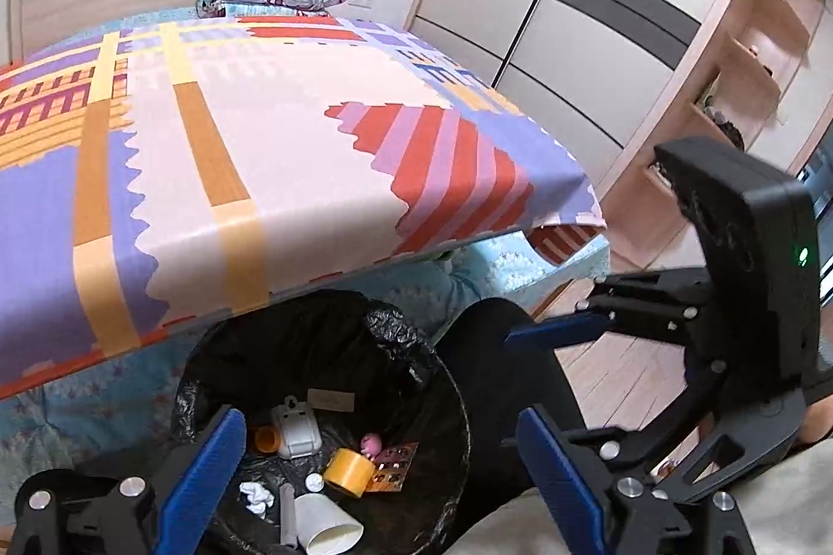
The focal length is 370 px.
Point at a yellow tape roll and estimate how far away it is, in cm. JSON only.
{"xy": [350, 470], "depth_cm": 36.8}
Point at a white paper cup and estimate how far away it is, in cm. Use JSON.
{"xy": [327, 526], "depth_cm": 29.2}
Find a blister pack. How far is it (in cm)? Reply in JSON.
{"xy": [394, 466], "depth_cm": 36.8}
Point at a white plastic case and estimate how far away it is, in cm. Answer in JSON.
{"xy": [298, 429], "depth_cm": 39.4}
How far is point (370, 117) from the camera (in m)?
0.315
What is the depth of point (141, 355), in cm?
38.1
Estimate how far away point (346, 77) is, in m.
0.358
